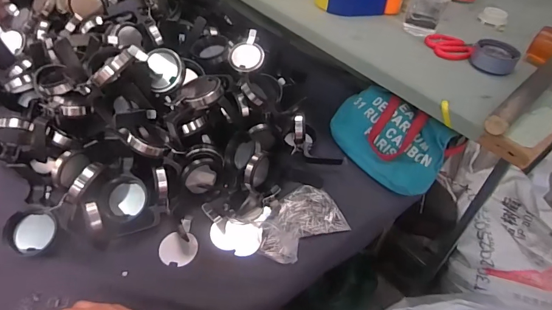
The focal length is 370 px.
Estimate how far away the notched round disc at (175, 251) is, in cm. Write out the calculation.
Opposite edges: (158, 249), (198, 249)
Physical size ≈ 6.0 cm
Apparent size = 198 - 158 = 40 px
Depth = focal length × physical size / apparent size = 370 × 6.0 / 40 = 55.5 cm
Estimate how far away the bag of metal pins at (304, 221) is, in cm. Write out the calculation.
Opposite edges: (258, 250), (336, 204)
Physical size ≈ 14.6 cm
Apparent size = √((336 - 258)² + (250 - 204)²) = 91 px
Depth = focal length × physical size / apparent size = 370 × 14.6 / 91 = 59.4 cm
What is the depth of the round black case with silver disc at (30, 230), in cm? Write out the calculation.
Opposite edges: (2, 231), (57, 231)
Physical size ≈ 7.7 cm
Apparent size = 57 - 2 = 55 px
Depth = focal length × physical size / apparent size = 370 × 7.7 / 55 = 51.8 cm
